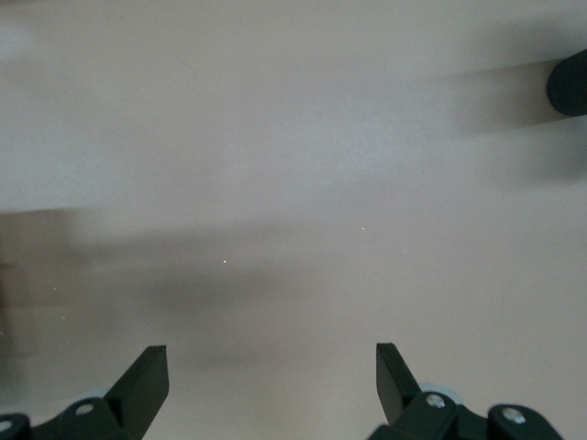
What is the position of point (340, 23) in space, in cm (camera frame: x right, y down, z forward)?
(7.2, -31.8, 56.6)

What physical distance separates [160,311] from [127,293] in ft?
0.22

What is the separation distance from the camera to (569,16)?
0.56 m

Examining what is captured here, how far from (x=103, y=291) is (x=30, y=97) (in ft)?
1.16

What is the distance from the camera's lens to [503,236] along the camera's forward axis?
1.975 ft

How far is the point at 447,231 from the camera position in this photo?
0.60m

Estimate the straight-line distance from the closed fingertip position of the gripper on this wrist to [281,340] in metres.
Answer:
0.50

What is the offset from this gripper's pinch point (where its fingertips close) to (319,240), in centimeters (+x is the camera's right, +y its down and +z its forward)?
(5.2, -2.7, 44.7)

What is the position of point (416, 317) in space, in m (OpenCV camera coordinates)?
(0.213, 0.170, 0.623)

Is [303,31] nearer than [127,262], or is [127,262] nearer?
[303,31]

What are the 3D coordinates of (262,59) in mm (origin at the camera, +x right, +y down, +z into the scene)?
(-54, -265, 575)

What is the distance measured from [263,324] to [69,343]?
361 millimetres

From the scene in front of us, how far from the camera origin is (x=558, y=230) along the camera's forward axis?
59.8 cm

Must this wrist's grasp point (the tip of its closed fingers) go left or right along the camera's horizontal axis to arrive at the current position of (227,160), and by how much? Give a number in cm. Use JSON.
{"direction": "left", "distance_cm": 10.5}

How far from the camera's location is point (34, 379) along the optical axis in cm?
65.5

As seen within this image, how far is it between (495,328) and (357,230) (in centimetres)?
30.4

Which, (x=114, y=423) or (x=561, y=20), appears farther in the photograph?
(x=561, y=20)

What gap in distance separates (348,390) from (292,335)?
0.488 feet

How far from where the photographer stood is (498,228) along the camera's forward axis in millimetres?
601

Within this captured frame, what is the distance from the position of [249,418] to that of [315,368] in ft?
0.52

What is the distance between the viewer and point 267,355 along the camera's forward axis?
63.9cm

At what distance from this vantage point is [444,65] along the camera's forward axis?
57.0 centimetres

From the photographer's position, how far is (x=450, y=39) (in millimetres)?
565

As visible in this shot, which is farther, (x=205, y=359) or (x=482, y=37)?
(x=205, y=359)

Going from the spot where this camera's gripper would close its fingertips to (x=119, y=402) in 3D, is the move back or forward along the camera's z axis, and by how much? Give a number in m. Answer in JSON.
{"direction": "back", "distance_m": 0.049}
